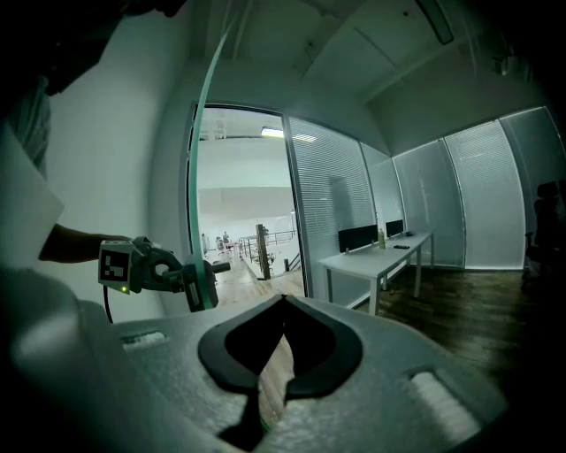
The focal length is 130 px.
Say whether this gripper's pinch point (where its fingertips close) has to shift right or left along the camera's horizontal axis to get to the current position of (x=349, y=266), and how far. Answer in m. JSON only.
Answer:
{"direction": "right", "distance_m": 0.492}

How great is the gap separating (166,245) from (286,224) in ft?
9.72

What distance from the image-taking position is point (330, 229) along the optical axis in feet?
4.25

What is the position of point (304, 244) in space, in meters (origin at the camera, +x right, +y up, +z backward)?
(0.181, -0.161, -1.144)

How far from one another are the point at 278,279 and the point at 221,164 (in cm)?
284.1

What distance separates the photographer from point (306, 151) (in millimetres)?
1248

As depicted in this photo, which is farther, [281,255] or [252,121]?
[281,255]

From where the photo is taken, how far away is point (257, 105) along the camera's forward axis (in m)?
1.04

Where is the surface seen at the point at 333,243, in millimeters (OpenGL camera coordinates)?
(508, -179, -1300)

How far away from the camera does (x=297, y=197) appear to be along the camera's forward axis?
114.7cm

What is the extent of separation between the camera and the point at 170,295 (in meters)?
0.69

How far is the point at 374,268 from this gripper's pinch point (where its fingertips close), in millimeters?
914

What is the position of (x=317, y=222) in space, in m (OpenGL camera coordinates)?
(0.324, 0.036, -1.242)

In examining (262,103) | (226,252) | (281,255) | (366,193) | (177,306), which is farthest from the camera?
(281,255)

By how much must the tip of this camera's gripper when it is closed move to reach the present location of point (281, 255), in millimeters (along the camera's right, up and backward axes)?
(-54, -719, -3371)

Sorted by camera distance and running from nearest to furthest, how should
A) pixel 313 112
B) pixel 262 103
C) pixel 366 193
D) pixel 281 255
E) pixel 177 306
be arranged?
pixel 177 306, pixel 262 103, pixel 313 112, pixel 366 193, pixel 281 255

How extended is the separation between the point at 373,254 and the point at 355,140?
160.5 cm

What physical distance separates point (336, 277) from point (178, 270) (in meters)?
1.32

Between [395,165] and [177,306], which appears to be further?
[395,165]

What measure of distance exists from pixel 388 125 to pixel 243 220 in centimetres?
375.9

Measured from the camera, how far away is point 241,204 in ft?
9.66

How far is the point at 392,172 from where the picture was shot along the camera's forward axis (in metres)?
1.96

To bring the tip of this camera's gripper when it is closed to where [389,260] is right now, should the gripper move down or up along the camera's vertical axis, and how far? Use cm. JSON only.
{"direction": "down", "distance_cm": 20.1}

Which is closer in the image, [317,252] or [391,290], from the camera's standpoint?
[317,252]

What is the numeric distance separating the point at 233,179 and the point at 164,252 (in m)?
2.78

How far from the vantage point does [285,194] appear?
3.35m

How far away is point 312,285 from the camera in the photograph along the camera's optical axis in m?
1.17
